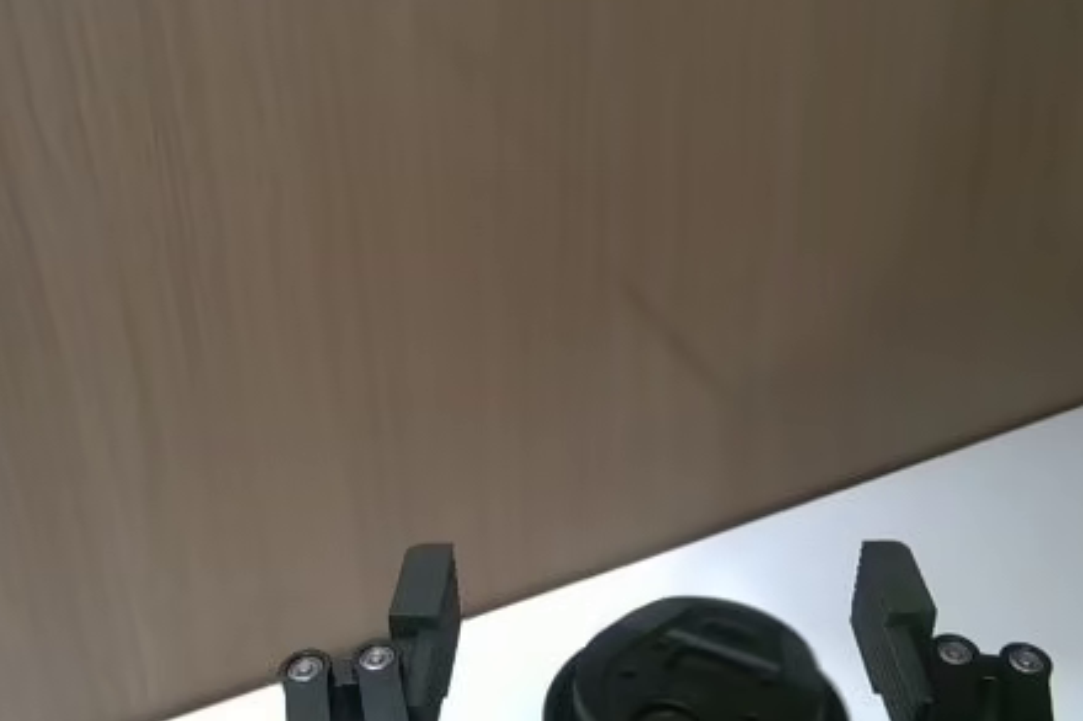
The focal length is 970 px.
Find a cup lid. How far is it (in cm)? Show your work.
Pixel: (697, 690)
Endpoints: (553, 686), (838, 694)
Span in pixels = √((838 - 553)² + (694 - 686)²) = 285 px
Physical span ≈ 8.3 cm
Depth = focal length · physical span / span in pixels = 970 · 8.3 / 285 = 28.2 cm
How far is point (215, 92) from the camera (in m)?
0.352
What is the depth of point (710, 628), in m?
0.299
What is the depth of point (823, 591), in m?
0.510
